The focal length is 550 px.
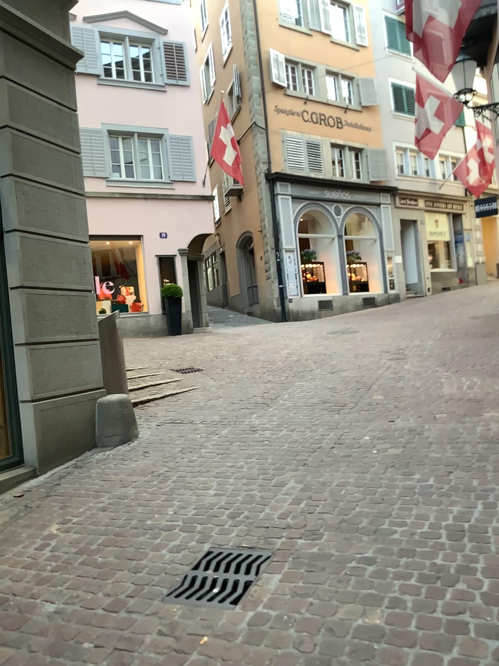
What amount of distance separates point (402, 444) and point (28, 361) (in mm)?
3097

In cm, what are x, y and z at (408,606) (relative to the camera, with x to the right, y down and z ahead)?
(63, 110, 216)

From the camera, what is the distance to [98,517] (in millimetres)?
3496

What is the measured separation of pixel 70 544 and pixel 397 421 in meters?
2.90

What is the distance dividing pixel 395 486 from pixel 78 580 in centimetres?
188

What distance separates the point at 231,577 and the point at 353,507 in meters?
0.91

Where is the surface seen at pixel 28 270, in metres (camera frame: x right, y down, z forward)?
(-1.87, -0.47, 4.67)

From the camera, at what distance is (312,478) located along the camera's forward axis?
3721mm

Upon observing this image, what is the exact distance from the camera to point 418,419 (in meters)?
4.82

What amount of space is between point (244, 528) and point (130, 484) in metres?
1.26

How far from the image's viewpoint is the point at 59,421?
491cm

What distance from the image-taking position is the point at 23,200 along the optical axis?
4707 mm

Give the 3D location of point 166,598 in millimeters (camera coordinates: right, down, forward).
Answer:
(-369, 1225, 2473)

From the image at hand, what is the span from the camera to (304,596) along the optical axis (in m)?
2.34

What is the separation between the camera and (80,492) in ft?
13.2

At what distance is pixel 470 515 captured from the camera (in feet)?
9.36

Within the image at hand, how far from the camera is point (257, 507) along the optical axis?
338 cm
